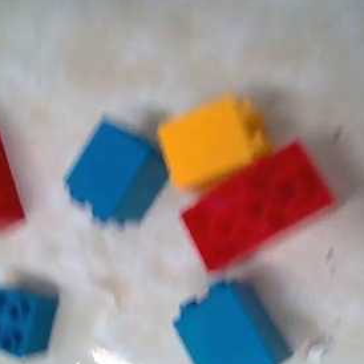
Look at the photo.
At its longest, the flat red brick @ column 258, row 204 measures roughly 0.063 metres.
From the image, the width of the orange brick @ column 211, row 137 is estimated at 0.048 metres.
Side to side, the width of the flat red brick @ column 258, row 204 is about 0.033 metres.
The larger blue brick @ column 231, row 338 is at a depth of 0.215 metres.
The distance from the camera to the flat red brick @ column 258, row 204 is 0.228 metres.
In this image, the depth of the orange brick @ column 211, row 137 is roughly 0.227 metres.
